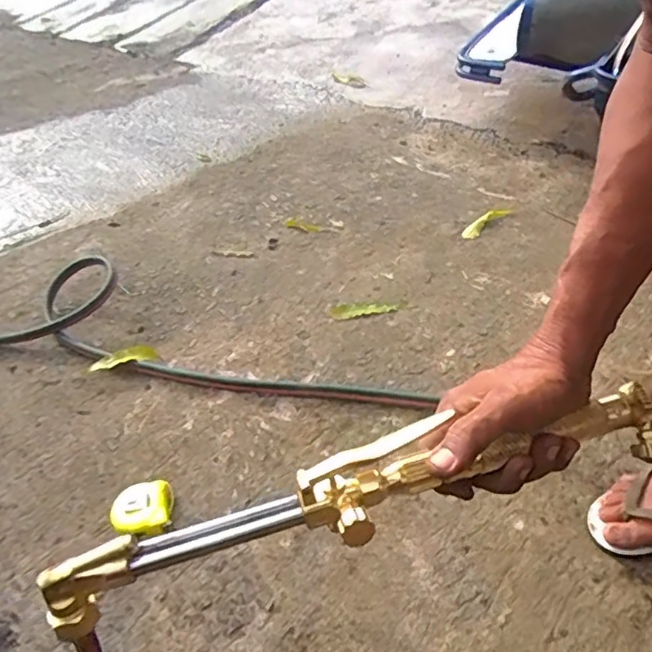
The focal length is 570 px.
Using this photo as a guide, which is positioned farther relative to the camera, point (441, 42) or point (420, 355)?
point (441, 42)

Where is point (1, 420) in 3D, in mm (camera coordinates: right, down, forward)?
(-527, 150, 973)

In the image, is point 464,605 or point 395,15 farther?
point 395,15

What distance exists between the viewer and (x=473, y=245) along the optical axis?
4.274ft

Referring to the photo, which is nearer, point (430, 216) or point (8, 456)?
point (8, 456)

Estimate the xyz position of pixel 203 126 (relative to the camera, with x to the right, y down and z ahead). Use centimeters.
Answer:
(-39.0, -64.1, 181.3)

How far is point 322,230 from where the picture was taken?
4.530ft

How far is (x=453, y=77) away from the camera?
1873 mm

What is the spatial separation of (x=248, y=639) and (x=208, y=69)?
2105 millimetres

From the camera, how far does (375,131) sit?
1.755m

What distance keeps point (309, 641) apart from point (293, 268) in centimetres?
75.0

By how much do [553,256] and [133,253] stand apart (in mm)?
938

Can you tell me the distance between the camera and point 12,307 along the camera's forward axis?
1.165 m

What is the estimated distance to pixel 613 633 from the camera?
0.675 m

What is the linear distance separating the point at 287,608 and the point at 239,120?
1519 mm

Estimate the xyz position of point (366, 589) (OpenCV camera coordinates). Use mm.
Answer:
(52, 328, 737)

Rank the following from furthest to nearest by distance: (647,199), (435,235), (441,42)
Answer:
(441,42)
(435,235)
(647,199)

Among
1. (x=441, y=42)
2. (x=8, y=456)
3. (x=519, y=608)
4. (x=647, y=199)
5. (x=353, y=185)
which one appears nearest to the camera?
(x=647, y=199)

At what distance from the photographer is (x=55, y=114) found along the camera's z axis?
196.7cm

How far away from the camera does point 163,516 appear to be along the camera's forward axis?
2.631 ft

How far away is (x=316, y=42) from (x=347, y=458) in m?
2.259

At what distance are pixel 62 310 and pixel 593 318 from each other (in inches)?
41.90

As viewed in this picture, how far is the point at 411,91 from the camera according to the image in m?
1.903
